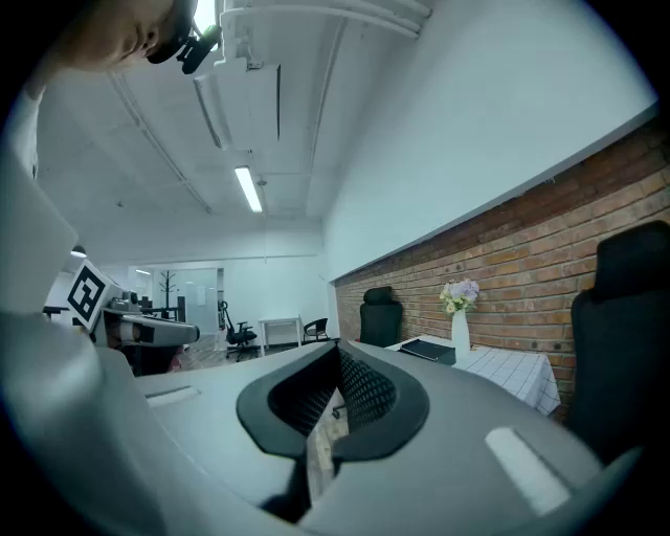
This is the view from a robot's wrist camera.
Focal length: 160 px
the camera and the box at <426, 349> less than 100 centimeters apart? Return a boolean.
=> true
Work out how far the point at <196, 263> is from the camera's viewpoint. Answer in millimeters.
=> about 3438 millimeters
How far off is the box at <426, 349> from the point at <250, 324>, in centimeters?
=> about 351.6 centimeters
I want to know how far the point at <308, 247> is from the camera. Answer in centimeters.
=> about 373.1 centimeters
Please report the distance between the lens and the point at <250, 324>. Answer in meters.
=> about 3.112 meters
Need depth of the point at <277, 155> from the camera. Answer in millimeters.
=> about 2128 millimeters
